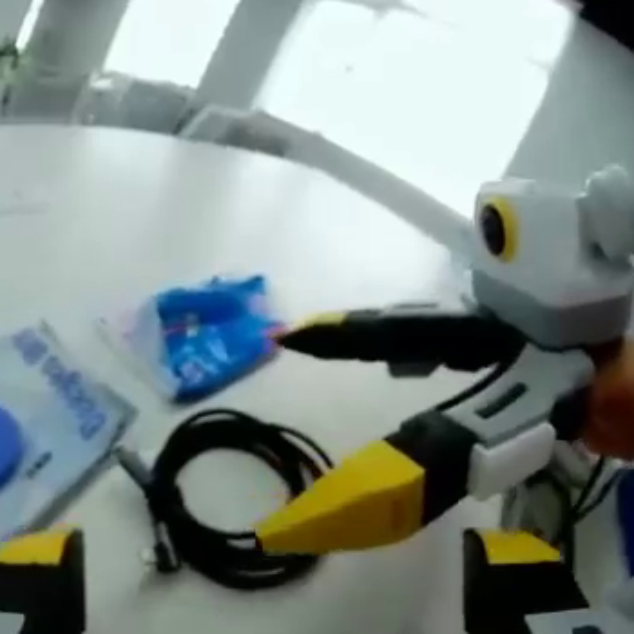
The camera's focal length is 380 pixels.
Quick check: width of the crumpled blue bag?
Something like 77 millimetres.
How far into the scene is the crumpled blue bag, counting from the camera?
277 millimetres from the camera.
